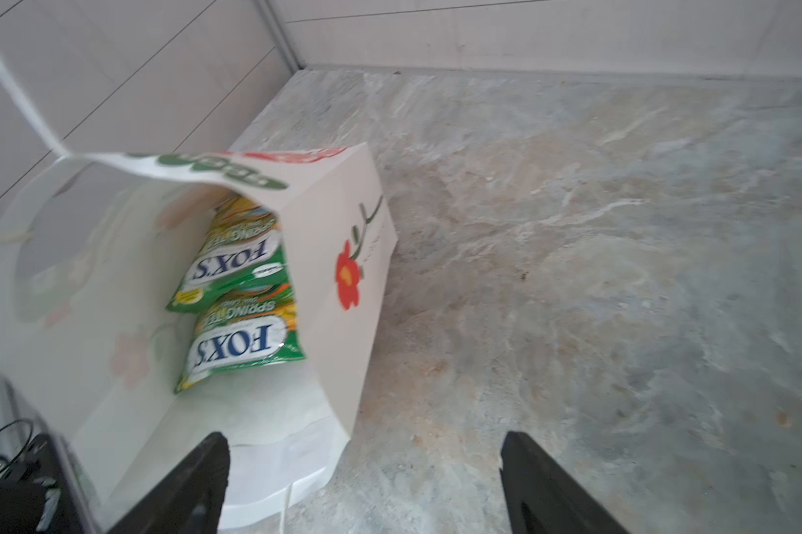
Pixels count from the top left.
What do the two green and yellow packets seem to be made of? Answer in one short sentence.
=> They seem to be made of thin, shiny plastic film.
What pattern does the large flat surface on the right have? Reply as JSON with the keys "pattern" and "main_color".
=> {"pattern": "marbled", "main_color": "grey"}
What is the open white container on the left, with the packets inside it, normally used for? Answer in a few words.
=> Carrying gifts or small items
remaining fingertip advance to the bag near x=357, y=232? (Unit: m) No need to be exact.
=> 0.16 metres.
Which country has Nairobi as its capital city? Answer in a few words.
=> Kenya
